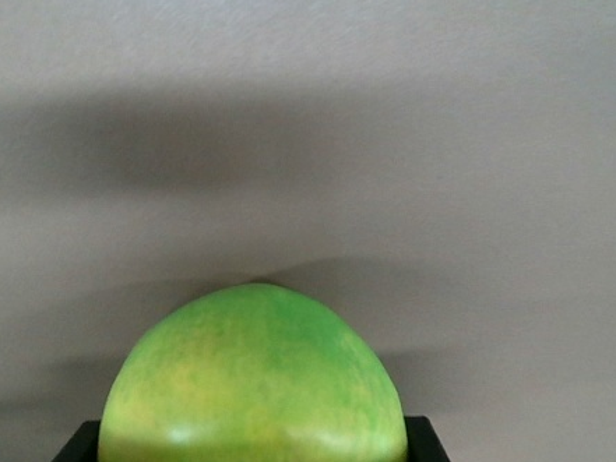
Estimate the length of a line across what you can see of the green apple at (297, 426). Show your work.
Actual size: about 7.3 cm
Opposite edges: (101, 426), (404, 426)
Size in pixels = 404 - 101 = 303 px
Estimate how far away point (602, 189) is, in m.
0.170
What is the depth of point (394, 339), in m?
0.182
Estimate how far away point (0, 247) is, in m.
0.162
